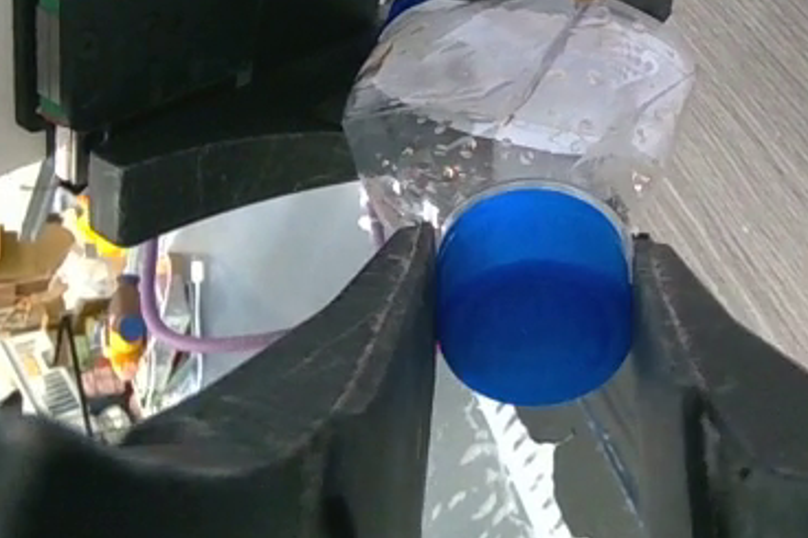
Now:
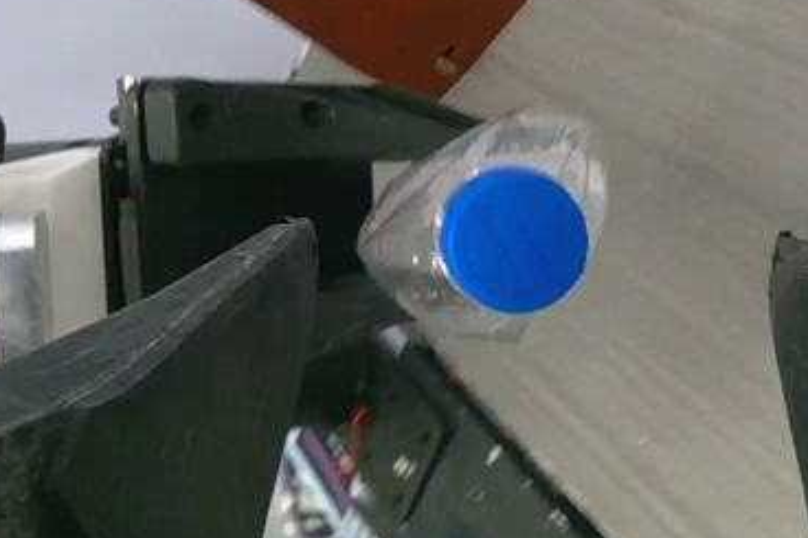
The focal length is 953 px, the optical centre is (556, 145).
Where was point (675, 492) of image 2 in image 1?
[771, 295]
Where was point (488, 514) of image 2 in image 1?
hidden
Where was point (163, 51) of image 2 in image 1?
out of view
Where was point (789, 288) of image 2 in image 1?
on the gripper
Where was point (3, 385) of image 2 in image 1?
on the gripper
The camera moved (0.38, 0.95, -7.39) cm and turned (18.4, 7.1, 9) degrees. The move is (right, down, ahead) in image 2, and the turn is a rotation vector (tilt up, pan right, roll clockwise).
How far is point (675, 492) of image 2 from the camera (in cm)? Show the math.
Same point in image 1: (771, 295)
Lens distortion: small
Without the rotation = (771, 295) rotated by (-18.4, -7.1, -9) degrees = (713, 598)
Disparity in y = 598 - 492 = 106 px
Pixels from centre = 598 - 145 = 453 px
Depth = (focal length × move down - pixels from centre × move ahead) / disparity = (953 × 0.95 - 453 × (-7.39)) / 106 = (905.35 - (-3347.67)) / 106 = 4253.02 / 106 = 40.1 cm
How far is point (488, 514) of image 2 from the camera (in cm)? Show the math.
Same point in image 1: hidden, so can't triangulate
Estimated depth ≈ 48.6 cm
